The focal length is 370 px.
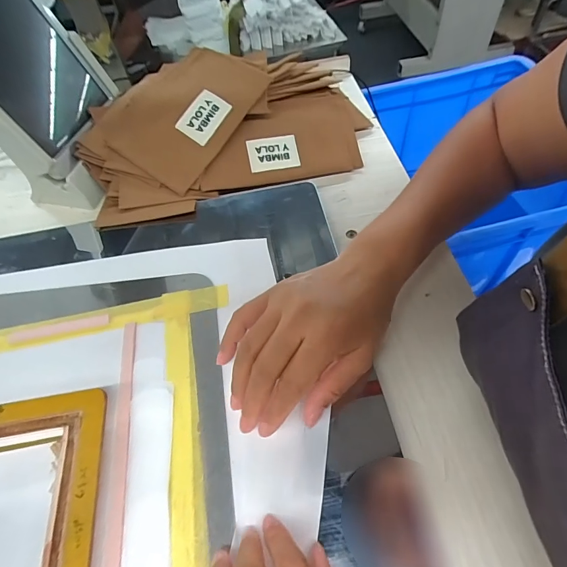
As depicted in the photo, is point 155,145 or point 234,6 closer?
point 155,145

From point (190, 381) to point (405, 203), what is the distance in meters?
0.23

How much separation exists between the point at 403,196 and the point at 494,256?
0.765 ft

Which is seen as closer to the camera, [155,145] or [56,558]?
[56,558]

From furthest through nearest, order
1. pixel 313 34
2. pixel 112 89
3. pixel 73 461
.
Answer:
pixel 313 34 → pixel 112 89 → pixel 73 461

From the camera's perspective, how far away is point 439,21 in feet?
6.07

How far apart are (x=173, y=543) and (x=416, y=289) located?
10.83 inches

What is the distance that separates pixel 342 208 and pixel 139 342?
0.825 feet

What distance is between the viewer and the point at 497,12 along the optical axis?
1.91 meters

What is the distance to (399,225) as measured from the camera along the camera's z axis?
29.8cm

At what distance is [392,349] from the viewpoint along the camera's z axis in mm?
312

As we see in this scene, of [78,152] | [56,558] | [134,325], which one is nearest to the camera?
[56,558]

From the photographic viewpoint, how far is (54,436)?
0.936 ft

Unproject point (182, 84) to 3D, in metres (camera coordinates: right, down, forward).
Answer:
(-0.123, -0.244, 0.457)

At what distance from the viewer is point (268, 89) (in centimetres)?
44.6

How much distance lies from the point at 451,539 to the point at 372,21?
9.218 ft

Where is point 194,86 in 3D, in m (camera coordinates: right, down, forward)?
(-0.106, -0.236, 0.448)

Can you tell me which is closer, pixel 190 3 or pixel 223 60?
pixel 223 60

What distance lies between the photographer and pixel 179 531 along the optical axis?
0.24 m

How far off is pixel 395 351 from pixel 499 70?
23.98 inches

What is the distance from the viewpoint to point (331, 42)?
1.41 metres

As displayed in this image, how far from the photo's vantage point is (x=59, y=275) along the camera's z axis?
374mm

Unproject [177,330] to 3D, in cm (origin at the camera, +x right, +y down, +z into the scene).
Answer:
(-9.2, 4.1, 32.5)
